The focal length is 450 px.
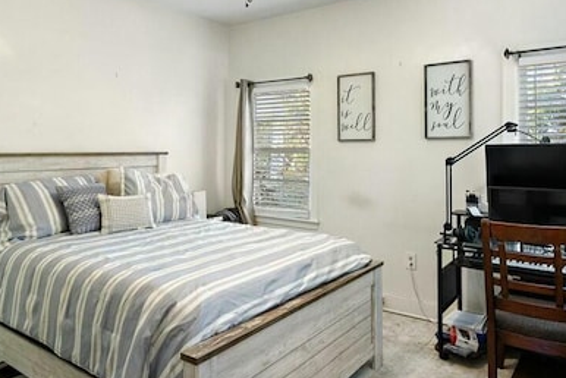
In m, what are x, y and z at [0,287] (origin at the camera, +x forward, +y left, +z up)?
(2.52, 1.56, -0.54)

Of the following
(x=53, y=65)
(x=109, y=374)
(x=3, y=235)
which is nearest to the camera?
(x=109, y=374)

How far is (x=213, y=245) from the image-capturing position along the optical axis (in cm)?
266

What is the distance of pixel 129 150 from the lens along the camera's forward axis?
3.88 meters

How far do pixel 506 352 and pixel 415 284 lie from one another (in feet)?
2.78

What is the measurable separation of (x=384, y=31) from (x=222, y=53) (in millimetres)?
1806

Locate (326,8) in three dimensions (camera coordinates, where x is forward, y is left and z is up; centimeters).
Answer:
(406, -40, 168)

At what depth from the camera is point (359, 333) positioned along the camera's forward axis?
106 inches

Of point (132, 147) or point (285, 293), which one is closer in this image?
point (285, 293)

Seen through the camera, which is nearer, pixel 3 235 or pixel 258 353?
pixel 258 353

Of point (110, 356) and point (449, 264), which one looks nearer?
point (110, 356)

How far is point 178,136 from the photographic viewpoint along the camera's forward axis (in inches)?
170

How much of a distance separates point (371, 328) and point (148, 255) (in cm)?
140

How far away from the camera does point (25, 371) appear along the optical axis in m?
2.43

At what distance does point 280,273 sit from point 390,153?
6.58 feet

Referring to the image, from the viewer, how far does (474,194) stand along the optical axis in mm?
3340

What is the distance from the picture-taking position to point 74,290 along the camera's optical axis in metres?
2.10

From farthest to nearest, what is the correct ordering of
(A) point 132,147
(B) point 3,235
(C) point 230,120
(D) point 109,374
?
1. (C) point 230,120
2. (A) point 132,147
3. (B) point 3,235
4. (D) point 109,374

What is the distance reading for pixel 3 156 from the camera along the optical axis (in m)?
2.99

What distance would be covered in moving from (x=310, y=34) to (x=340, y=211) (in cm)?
170

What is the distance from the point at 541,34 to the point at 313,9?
76.5 inches

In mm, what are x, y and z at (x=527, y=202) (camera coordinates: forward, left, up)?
(2749, -1470, -77)

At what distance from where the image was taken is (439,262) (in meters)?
3.01
